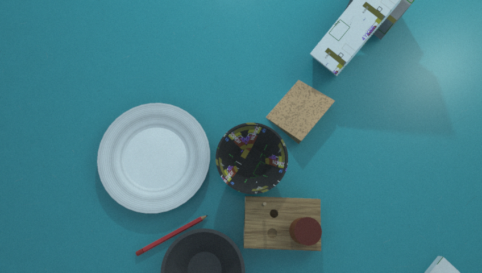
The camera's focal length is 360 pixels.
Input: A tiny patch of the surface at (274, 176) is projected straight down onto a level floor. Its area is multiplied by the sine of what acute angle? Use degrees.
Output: Roughly 31 degrees.
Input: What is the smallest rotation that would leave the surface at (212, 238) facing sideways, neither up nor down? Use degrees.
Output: Roughly 42 degrees.
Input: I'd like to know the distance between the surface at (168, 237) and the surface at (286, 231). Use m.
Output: Roughly 0.170 m.
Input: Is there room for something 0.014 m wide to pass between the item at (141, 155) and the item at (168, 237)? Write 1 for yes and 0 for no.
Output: 1
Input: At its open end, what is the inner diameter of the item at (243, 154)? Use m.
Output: Roughly 0.097 m.
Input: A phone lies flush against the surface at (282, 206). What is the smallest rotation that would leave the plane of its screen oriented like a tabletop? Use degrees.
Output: Roughly 0 degrees.
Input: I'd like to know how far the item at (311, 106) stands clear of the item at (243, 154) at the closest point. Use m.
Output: Roughly 0.036 m.
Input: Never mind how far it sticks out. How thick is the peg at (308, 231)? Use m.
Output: Roughly 0.036 m.
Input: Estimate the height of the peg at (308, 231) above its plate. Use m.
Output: Roughly 0.044 m.
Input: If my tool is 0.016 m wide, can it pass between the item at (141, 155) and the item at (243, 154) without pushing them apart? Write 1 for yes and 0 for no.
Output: 1
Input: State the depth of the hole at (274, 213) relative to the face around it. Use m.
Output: Roughly 0.015 m.
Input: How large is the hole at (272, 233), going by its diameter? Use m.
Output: Roughly 0.014 m.
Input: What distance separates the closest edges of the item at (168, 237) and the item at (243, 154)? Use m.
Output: Roughly 0.065 m.
